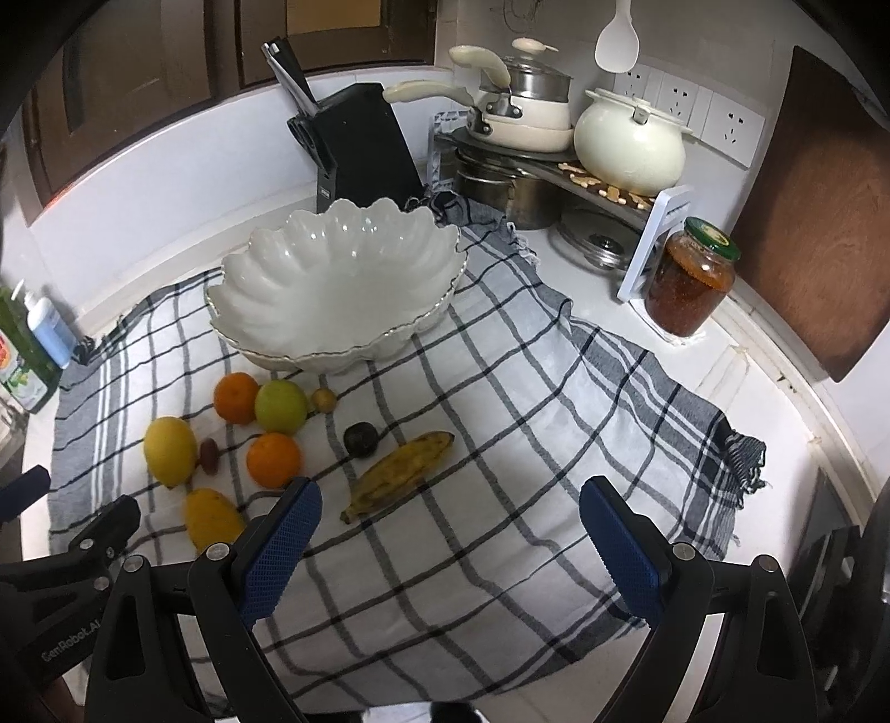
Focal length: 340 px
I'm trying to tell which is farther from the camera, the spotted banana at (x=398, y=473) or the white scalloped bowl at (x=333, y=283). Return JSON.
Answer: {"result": "white scalloped bowl"}
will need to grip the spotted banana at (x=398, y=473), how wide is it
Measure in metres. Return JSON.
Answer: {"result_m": 0.033}
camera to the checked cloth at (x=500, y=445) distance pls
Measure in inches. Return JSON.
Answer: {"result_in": 11.3}
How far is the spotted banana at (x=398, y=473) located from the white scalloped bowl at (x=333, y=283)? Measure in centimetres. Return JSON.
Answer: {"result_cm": 26.5}
